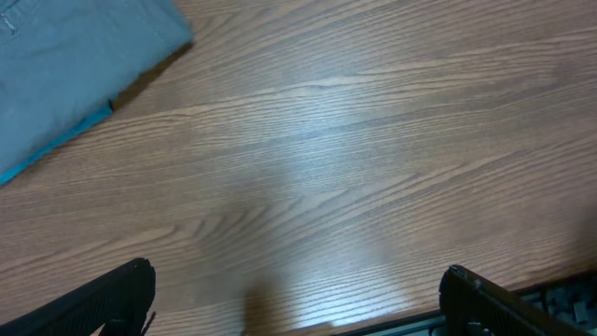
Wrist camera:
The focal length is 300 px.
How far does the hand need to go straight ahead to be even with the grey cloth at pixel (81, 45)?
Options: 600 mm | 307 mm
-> 307 mm
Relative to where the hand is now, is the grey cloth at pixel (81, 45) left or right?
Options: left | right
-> left
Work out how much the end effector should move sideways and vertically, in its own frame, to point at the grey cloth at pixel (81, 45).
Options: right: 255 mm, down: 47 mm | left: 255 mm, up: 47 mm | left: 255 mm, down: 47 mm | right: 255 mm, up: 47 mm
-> left: 255 mm, up: 47 mm
